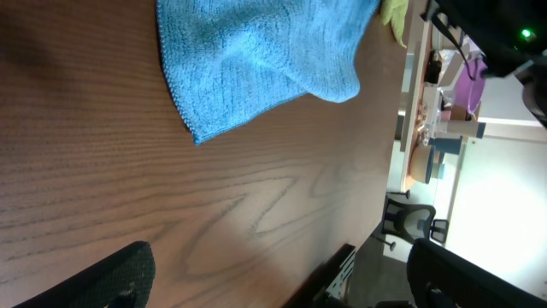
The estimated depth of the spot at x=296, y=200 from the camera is 37.7 cm.
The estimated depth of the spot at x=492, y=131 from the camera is 304.0 cm.
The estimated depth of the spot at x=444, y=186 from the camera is 334.9 cm.
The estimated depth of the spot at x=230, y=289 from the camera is 28.5 cm.
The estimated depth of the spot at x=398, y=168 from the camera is 118.1 cm.
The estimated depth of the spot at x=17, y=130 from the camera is 12.7 cm.
